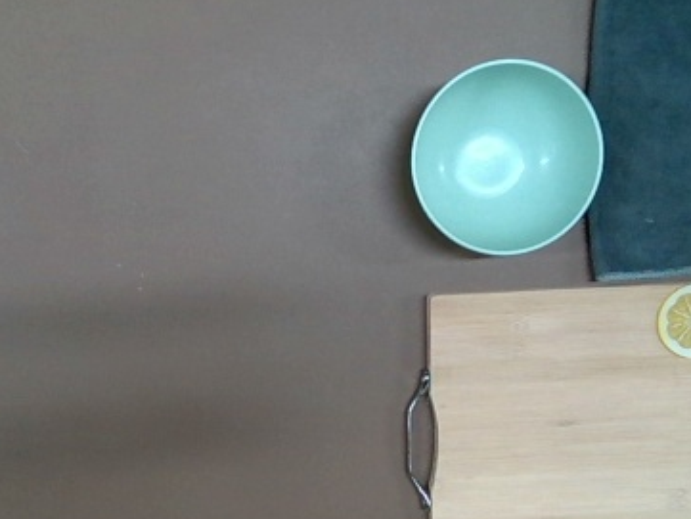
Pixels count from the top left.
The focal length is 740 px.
Can you tell how far the cutting board at pixel (x=580, y=443) is from the camera (centimeters)? Return JSON.
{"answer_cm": 59.5}

Can you tell how far the spot at (x=603, y=225) is from the camera (centimeters)? Return JSON.
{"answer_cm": 59.2}

Can you tell how far the spot at (x=161, y=244) is from the camera (centimeters)? Return JSON.
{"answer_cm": 57.0}

Can you tell how far the spot at (x=605, y=182) is from the camera (centimeters)? Return JSON.
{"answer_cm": 59.0}

Can you tell how far the spot at (x=102, y=278) is from the camera (centimeters)? Return JSON.
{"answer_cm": 56.8}

Can you tell how far the spot at (x=445, y=307) is from the camera (centimeters)? Return JSON.
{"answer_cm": 58.0}

